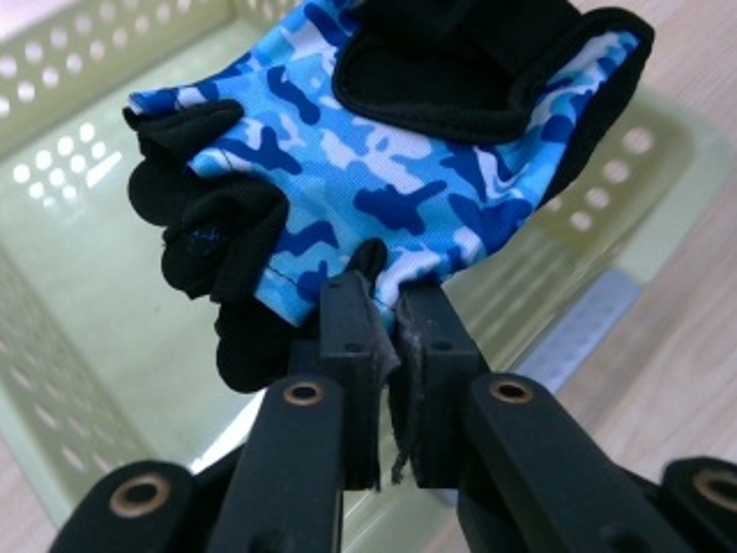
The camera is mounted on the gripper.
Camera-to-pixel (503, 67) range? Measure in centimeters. 11.9 centimeters
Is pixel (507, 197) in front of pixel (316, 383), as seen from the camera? no
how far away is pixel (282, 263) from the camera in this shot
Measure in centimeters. 9.1 centimeters
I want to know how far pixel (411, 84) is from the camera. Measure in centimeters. 10.3 centimeters
